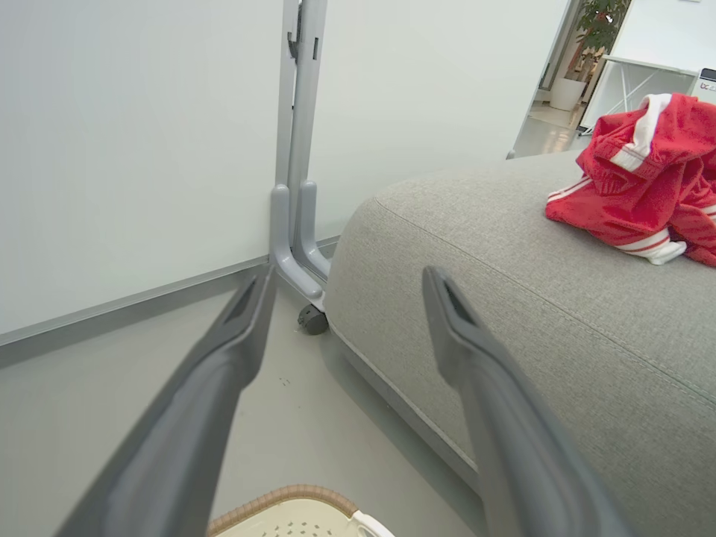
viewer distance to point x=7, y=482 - 39.6 centimetres
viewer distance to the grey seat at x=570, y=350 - 32.7 centimetres
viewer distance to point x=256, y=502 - 31.6 centimetres
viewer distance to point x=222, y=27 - 48.6 centimetres
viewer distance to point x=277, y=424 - 53.4 centimetres
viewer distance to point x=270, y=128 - 62.0 centimetres
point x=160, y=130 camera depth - 49.7 centimetres
